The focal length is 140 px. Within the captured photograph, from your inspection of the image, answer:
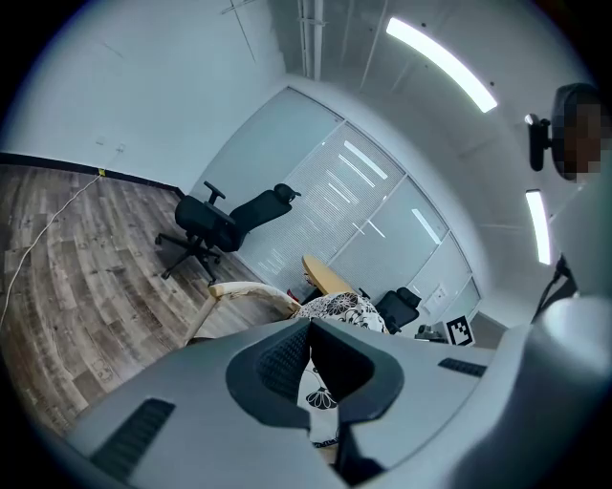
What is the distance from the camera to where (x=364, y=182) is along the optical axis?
5.497 feet

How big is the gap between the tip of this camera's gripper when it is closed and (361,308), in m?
0.214

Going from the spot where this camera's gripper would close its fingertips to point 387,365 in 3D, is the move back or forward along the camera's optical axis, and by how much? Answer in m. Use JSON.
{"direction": "back", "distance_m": 0.057}

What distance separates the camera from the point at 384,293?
1818 mm

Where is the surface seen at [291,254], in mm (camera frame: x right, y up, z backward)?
(-232, -99, -1798)

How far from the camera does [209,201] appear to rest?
3.877 ft

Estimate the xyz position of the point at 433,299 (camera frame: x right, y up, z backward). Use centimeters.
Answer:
(200.6, -85.7, -184.0)

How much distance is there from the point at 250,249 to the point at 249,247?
0.092 feet

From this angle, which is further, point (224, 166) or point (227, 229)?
point (224, 166)

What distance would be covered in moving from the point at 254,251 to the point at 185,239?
832 mm

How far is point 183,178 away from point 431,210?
354.1cm

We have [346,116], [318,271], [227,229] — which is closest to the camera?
[318,271]

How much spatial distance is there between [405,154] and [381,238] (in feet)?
4.191

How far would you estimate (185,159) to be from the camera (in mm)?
1363

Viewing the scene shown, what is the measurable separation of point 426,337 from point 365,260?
5.440 ft

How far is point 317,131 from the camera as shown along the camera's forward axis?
5.239 feet

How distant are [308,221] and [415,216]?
1.472 meters

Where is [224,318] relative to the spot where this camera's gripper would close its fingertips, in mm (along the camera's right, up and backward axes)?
(-671, -506, -850)

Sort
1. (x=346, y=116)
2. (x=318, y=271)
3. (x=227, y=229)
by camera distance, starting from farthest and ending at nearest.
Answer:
(x=346, y=116)
(x=227, y=229)
(x=318, y=271)

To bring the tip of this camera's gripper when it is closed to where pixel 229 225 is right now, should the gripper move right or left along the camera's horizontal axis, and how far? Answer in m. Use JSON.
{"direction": "left", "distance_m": 0.719}

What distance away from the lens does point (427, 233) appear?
5.670 ft

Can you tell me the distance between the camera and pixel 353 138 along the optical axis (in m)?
1.604

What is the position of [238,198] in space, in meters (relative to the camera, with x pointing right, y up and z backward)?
(-0.925, 0.634, -1.720)

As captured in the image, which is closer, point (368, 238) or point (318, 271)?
point (318, 271)

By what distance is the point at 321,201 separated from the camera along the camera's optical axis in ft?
5.624

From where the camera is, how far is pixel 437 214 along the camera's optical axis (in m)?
1.695

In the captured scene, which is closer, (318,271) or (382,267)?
(318,271)
